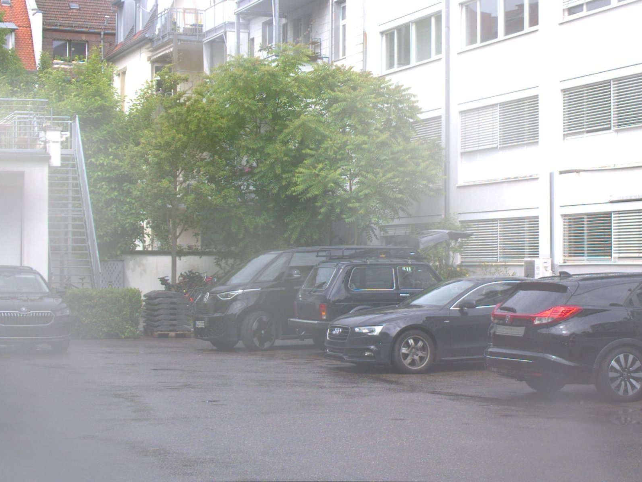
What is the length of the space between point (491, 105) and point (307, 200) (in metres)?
5.71

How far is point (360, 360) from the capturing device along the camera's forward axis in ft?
64.8

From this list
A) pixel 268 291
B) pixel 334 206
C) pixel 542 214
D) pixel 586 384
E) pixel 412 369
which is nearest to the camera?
pixel 586 384

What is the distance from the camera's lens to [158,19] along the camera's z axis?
61.1 metres

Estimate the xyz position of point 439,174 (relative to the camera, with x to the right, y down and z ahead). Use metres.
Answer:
(3.09, -1.70, 35.77)

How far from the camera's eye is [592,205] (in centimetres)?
3330

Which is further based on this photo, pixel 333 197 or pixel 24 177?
pixel 333 197

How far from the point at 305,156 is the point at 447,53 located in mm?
6113

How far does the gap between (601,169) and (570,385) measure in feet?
59.9

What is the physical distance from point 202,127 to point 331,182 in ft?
13.3

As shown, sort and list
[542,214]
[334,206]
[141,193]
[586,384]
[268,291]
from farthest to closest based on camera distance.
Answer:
[141,193] → [334,206] → [542,214] → [268,291] → [586,384]

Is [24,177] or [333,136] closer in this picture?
[24,177]

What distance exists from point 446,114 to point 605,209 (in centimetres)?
871

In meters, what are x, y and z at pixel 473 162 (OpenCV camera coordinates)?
(4.31, -2.22, 38.96)

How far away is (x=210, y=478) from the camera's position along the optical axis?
9.83m

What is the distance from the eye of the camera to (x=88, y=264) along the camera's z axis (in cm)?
4127

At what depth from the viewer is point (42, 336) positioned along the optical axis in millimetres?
22876

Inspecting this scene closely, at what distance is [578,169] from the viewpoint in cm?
3397

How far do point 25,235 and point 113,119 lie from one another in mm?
11894

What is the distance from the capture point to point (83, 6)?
75803 mm

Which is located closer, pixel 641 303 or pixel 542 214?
pixel 641 303

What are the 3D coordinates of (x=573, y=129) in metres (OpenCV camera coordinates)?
(6.25, -2.74, 34.10)

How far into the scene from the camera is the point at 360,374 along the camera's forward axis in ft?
64.0
